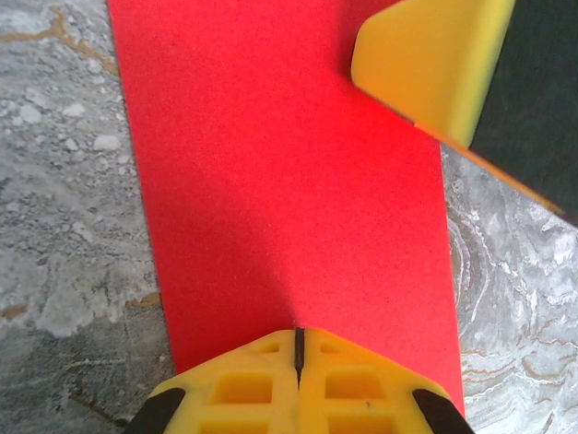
### the camera and the spot at pixel (336,158) more than 6 inches apart? Answer yes or no.
No

### So how far is the spot at pixel (106,336) from the spot at pixel (444,347)?
The 3D distance between the spot at pixel (106,336) and the spot at pixel (444,347) comes to 4.4 inches.

### Tell me how far into the scene the spot at pixel (553,343) sits, measured from the camera.
The camera is separated from the spot at pixel (553,343) by 7.1 inches.

### Give me the direct distance from the spot at pixel (553,343) to the spot at pixel (22,72).
The distance separating the spot at pixel (553,343) and the spot at pixel (22,72) is roughly 9.1 inches.

### Which of the spot at pixel (444,347) and the spot at pixel (106,336) is at the greater distance from the camera?
Comparing how far the spot at pixel (444,347) and the spot at pixel (106,336) are from the camera, the farther is the spot at pixel (444,347).

### Which has more distance from the camera: the spot at pixel (299,184) or the spot at pixel (22,72)?
Of the spot at pixel (22,72) and the spot at pixel (299,184), the more remote from the camera is the spot at pixel (299,184).

### I want to know how far the spot at pixel (293,114) is from the camera.
The distance between the lens and the spot at pixel (293,114) is 3.4 inches.

### How far do you reckon the spot at pixel (336,158) is from the spot at pixel (299,184)?
From the spot at pixel (336,158) to the spot at pixel (299,184) it is 0.5 inches.

